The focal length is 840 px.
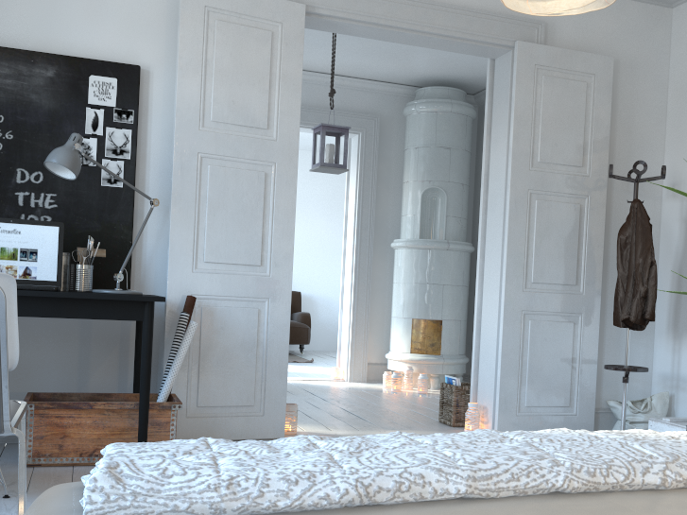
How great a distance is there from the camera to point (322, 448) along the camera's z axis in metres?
1.08

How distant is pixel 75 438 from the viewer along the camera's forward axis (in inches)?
145

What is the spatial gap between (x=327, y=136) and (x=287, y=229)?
68.5 inches

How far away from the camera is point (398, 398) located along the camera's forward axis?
21.9 ft

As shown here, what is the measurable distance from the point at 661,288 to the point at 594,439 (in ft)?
14.4

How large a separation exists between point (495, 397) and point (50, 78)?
2.97 m

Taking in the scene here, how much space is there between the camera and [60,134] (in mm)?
4232

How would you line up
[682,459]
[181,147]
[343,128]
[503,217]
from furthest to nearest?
[343,128] → [503,217] → [181,147] → [682,459]

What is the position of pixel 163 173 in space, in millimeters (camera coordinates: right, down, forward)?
(-923, -430, 4423)

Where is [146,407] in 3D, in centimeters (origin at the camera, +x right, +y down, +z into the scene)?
(-85, 65, 365)

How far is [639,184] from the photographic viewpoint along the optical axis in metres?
5.26

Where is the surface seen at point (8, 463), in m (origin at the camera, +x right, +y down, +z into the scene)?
(-1.45, 0.90, 3.69)

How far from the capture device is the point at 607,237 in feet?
17.0

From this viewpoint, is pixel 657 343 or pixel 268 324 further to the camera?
pixel 657 343

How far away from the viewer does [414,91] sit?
8.01m

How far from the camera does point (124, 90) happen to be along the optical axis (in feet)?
14.2

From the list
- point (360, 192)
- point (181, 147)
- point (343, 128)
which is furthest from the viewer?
point (360, 192)

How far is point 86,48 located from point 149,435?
1962 mm

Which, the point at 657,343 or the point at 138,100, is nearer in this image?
the point at 138,100

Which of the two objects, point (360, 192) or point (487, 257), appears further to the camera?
point (360, 192)

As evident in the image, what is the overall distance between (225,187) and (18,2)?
1.31m

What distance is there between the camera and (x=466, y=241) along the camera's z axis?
7.75 meters

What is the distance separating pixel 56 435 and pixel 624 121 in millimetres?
3764
